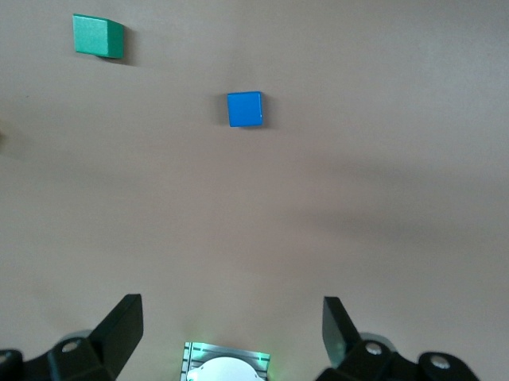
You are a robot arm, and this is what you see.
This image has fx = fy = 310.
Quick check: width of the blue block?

5.3 cm

